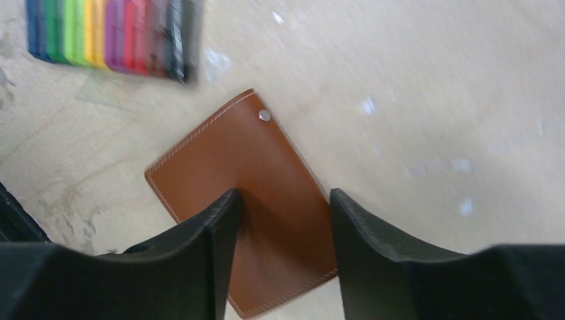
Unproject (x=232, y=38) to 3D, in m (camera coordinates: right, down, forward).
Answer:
(-0.029, -0.067, 0.153)

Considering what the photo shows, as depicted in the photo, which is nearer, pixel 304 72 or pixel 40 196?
pixel 304 72

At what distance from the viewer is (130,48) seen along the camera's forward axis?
15.0 centimetres

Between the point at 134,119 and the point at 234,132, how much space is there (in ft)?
0.224

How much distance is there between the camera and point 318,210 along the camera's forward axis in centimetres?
15.4

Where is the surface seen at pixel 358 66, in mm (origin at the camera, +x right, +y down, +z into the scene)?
(35, -49, 143)

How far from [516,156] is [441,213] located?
4.4cm

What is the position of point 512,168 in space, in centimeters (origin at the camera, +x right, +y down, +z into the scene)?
(10.9, 0.2, 13.9)

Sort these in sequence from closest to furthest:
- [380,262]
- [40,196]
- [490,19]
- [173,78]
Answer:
[380,262], [490,19], [173,78], [40,196]

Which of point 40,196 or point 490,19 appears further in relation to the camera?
point 40,196

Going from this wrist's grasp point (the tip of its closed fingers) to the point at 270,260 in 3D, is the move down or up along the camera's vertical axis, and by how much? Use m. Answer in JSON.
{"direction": "down", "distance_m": 0.038}

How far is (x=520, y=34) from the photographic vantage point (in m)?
0.127

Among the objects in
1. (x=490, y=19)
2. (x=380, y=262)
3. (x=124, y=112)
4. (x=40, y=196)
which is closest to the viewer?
(x=380, y=262)

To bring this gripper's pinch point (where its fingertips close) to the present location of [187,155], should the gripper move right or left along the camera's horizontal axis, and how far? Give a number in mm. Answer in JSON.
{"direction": "left", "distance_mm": 55}

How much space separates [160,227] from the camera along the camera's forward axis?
186 millimetres

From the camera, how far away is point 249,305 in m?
0.170

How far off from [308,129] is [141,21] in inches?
3.98

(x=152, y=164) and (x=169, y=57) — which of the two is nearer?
(x=169, y=57)

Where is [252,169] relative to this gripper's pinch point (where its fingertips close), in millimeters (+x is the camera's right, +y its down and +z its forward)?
(-17, -13, 5)

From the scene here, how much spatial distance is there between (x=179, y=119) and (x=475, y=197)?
16.5 cm

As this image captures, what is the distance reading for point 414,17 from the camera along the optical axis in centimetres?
13.4

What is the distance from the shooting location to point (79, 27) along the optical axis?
15.3 centimetres

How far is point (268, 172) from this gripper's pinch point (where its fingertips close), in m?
0.015

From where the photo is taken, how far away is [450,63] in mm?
135

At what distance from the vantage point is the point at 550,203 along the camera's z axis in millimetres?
138

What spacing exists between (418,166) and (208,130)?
11.2 cm

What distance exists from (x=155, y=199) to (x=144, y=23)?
0.332 ft
